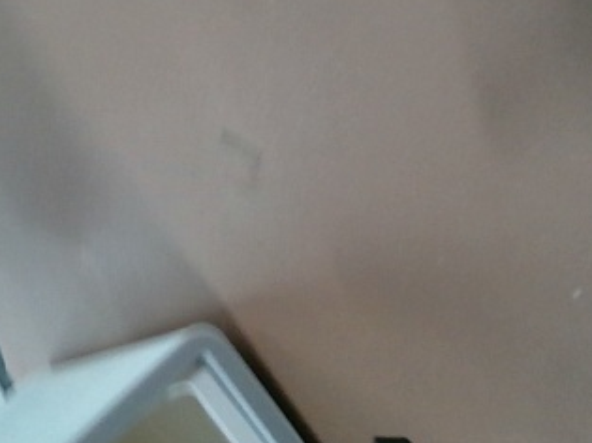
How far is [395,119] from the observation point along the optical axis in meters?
0.21

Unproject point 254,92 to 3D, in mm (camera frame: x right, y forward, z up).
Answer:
(-15, 249, 44)

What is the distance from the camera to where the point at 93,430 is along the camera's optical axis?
0.30 meters

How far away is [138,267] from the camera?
390 millimetres

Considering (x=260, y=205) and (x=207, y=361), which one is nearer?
(x=260, y=205)

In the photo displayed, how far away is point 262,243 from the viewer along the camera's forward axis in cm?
29.8

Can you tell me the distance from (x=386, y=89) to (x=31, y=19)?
0.19 m

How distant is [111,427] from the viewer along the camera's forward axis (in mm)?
305

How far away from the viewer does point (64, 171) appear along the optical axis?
0.39 metres

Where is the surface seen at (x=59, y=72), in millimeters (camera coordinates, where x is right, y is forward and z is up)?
(-111, 329, 70)

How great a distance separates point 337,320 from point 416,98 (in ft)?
0.38

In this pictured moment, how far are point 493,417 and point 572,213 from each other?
0.317 feet

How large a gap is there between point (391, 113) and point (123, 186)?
17.7 cm

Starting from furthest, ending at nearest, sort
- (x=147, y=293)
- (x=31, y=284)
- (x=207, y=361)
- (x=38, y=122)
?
(x=31, y=284) > (x=147, y=293) > (x=38, y=122) > (x=207, y=361)

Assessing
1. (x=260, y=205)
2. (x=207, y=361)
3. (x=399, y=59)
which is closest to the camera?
(x=399, y=59)

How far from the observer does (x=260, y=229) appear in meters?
0.29

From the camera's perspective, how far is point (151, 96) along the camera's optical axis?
11.48 inches

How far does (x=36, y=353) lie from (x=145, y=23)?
457 millimetres

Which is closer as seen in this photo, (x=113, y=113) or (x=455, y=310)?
(x=455, y=310)

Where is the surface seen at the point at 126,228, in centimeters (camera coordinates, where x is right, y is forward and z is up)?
(-8.8, 37.3, -0.3)

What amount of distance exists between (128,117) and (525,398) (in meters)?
0.19

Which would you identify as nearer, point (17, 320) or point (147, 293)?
point (147, 293)

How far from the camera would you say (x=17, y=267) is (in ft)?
1.75
